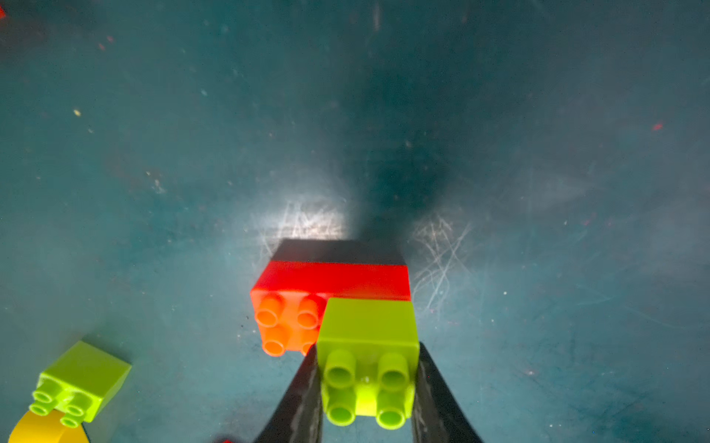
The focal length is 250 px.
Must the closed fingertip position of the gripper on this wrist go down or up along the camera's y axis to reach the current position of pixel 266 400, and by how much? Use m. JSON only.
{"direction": "down", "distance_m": 0.061}

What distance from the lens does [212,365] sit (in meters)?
0.151

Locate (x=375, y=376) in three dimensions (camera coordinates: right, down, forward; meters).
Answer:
(0.006, 0.047, 0.080)

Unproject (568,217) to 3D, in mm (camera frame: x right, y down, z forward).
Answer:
(82, 0, 97)

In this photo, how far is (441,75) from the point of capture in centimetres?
8.0

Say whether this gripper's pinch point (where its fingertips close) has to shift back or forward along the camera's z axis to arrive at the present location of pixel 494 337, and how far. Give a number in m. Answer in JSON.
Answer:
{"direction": "forward", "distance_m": 0.031}

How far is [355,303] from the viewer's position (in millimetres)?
90

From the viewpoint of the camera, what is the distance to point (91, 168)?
0.102 meters

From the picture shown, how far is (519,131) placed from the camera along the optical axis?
0.281 ft

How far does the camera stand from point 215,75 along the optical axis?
0.085 m

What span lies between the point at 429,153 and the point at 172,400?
222mm

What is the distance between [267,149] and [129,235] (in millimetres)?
81

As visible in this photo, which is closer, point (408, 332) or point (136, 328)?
point (408, 332)

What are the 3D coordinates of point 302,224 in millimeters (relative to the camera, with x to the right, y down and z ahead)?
(-24, 2, 106)

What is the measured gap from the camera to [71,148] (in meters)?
0.099

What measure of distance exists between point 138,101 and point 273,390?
0.523 feet

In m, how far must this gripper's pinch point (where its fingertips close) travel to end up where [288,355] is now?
0.066

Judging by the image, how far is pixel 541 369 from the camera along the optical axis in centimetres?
13.3

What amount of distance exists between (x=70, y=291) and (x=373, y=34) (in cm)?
19.1

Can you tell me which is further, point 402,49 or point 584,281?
point 584,281

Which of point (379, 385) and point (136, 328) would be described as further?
point (136, 328)

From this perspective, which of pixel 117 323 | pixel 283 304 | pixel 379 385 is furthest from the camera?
pixel 117 323

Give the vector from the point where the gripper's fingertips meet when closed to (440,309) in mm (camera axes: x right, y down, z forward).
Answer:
(39, -10, 25)

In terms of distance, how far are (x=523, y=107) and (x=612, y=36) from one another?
2.7cm

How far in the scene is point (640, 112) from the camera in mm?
81

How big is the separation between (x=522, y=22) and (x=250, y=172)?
10.1 cm

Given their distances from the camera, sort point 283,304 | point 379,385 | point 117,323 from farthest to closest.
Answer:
1. point 117,323
2. point 283,304
3. point 379,385
